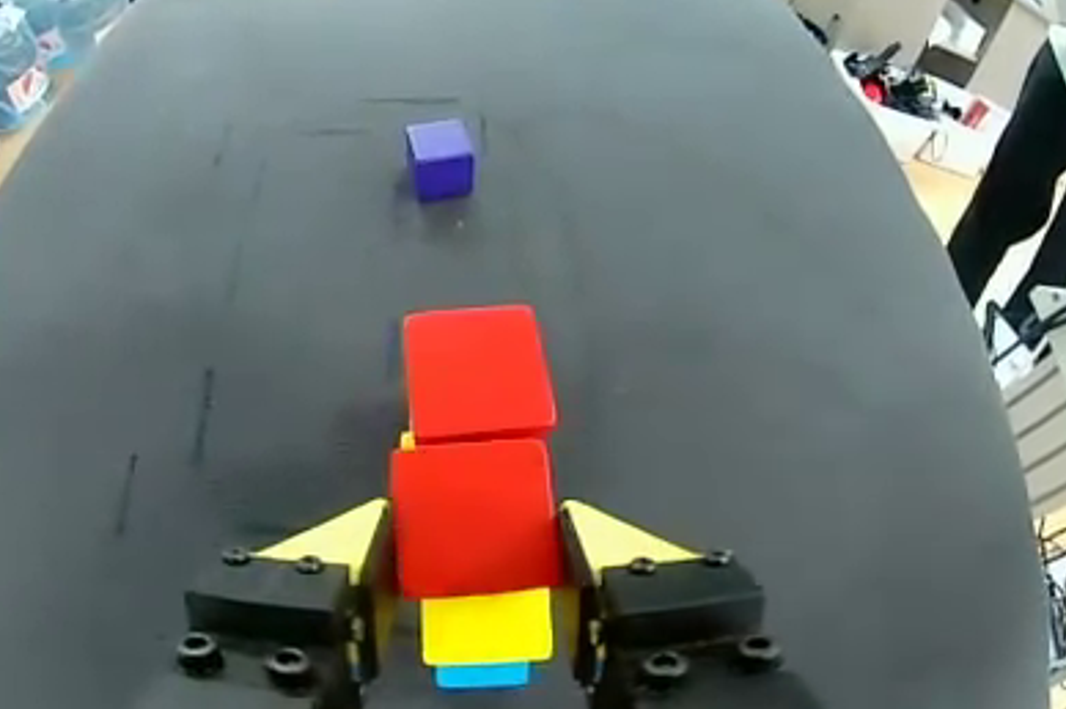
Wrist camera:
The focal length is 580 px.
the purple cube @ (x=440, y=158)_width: 34 millimetres.
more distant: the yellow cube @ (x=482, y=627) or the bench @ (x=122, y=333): The bench.
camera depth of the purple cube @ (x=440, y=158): 290 millimetres.
